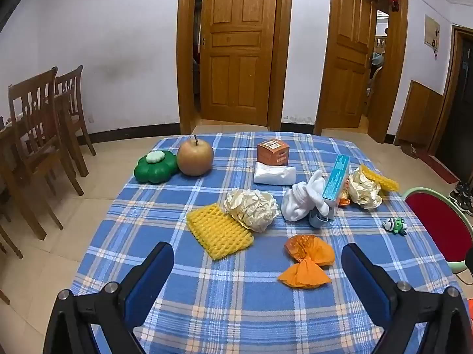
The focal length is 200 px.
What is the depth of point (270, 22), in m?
1.44
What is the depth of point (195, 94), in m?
2.26
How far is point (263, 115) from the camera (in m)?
2.04
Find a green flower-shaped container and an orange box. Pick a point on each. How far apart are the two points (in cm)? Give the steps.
Green flower-shaped container: pixel (158, 172), depth ≈ 32.4 cm
Orange box: pixel (273, 152), depth ≈ 34.8 cm
Gap across the image ≈ 20.5 cm
Depth gap = 34.8 - 32.4 = 2.4 cm
Total distance = sqrt(gap across the image^2 + depth gap^2) = sqrt(20.5^2 + 2.4^2) = 20.6 cm
